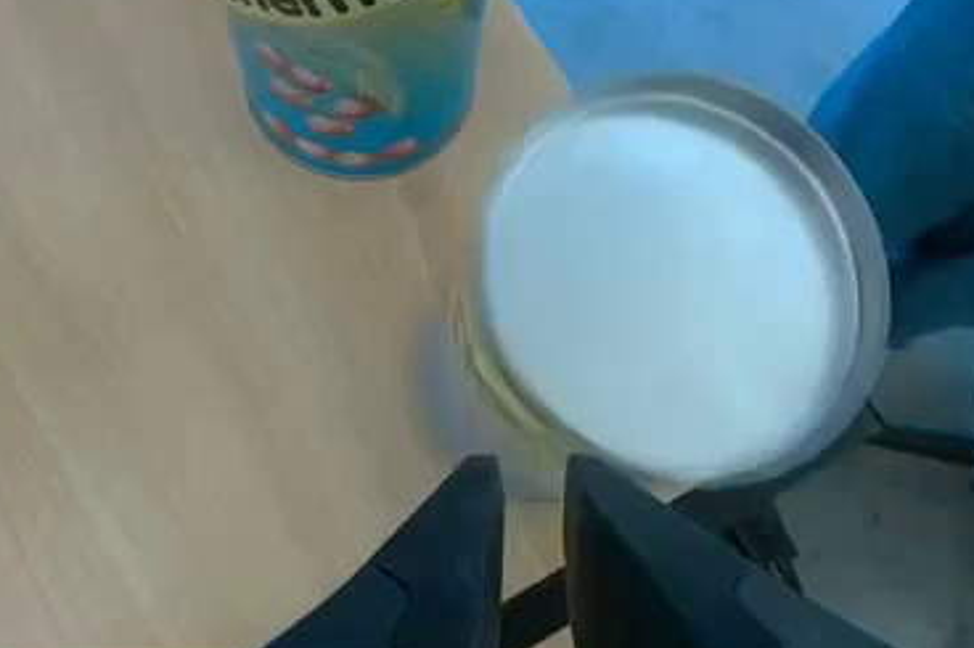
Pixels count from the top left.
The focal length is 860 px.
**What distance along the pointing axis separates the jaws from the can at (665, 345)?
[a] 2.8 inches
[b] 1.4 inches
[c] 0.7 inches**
b

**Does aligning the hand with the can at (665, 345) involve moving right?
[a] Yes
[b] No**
a

